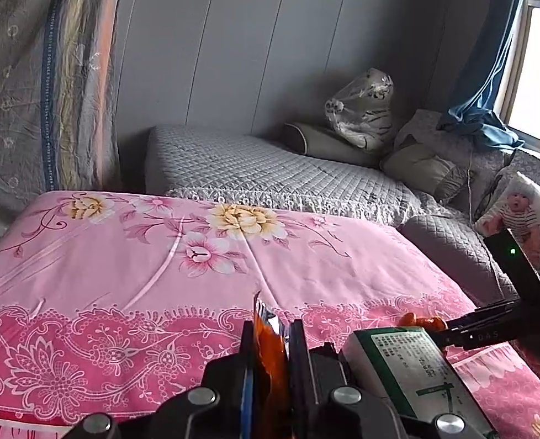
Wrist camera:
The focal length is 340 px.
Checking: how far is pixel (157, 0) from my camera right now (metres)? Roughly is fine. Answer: 1.42 m
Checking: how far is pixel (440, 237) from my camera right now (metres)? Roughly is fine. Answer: 1.16 m
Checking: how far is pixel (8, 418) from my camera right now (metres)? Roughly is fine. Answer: 0.16 m
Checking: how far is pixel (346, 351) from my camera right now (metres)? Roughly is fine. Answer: 0.29 m
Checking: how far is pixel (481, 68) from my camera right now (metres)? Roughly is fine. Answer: 1.61 m
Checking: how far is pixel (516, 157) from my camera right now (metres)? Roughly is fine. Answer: 1.46 m
